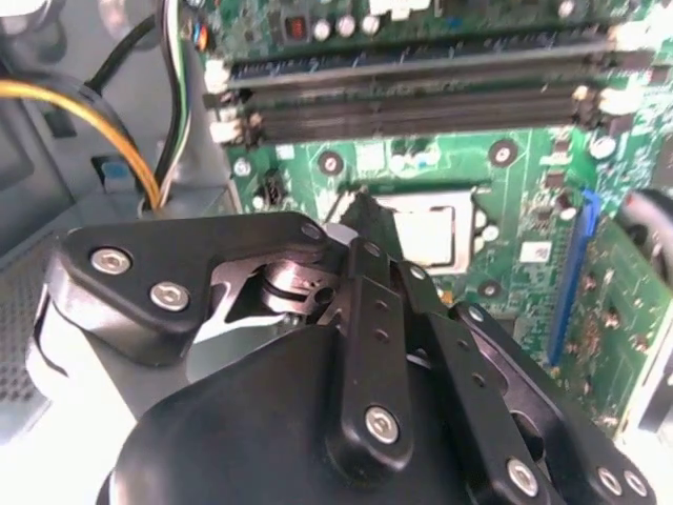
Pixel [216, 248] has a depth from the camera of nine centimetres.
Checking pixel [352, 286] against the pale square at pixel [430, 229], the one with less depth is pixel [352, 286].
Comparing pixel [265, 375] with pixel [627, 408], the object at greater depth is pixel [627, 408].
The segment joining the pale square at pixel [430, 229] and pixel [216, 248] has a length of thirteen centimetres.
The depth of pixel [386, 186] exceeds that of pixel [192, 388] by thirteen centimetres.
